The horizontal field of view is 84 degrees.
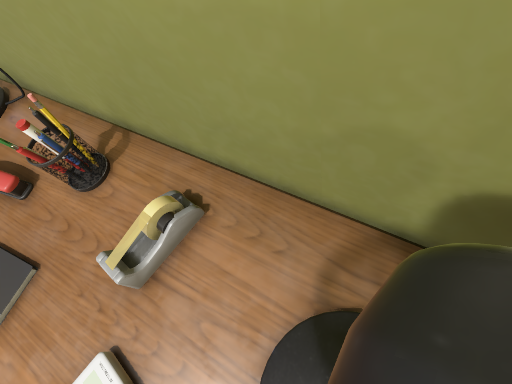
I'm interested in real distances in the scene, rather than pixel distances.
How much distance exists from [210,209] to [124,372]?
245 millimetres

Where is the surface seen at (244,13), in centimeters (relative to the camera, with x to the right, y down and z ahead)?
(-0.8, -12.4, 19.7)

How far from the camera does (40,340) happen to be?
16.48 inches

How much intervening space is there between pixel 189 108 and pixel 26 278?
390 millimetres

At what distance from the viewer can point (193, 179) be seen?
48.9cm

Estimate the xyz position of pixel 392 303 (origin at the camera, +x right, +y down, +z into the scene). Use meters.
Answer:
(0.046, 0.038, 0.096)

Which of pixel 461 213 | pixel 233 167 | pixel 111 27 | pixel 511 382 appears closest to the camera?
pixel 511 382

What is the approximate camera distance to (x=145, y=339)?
0.388 meters

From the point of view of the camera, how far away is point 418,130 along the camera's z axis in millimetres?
210

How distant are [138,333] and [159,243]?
12.6cm

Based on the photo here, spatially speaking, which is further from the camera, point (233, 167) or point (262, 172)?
point (233, 167)

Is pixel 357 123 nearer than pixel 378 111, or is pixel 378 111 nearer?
pixel 378 111

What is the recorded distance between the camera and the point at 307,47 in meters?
0.196

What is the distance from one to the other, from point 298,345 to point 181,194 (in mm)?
275

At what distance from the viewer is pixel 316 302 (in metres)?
0.364

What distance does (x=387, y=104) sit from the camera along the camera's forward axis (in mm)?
204

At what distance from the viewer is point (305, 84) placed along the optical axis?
0.227m

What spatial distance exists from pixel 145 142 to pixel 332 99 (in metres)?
0.427

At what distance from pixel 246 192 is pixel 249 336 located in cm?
20.6

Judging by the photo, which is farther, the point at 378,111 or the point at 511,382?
the point at 378,111

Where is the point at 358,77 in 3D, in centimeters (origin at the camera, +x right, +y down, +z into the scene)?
(7.1, -7.9, 19.6)

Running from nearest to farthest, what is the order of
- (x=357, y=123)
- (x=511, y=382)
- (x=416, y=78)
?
(x=511, y=382) → (x=416, y=78) → (x=357, y=123)

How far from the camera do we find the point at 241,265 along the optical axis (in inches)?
15.96
